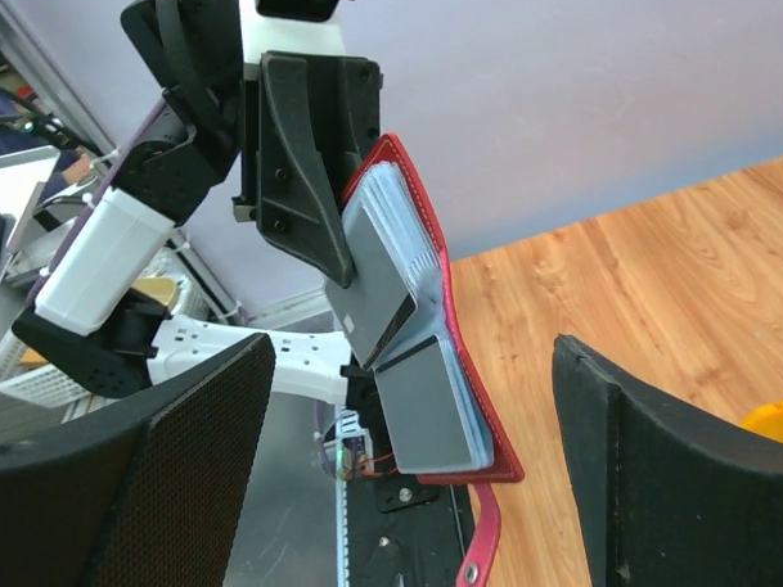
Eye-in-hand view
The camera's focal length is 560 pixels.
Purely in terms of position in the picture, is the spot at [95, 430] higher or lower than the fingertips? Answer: lower
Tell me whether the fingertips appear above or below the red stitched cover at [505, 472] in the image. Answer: above
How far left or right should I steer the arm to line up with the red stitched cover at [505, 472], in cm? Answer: right: 3.3
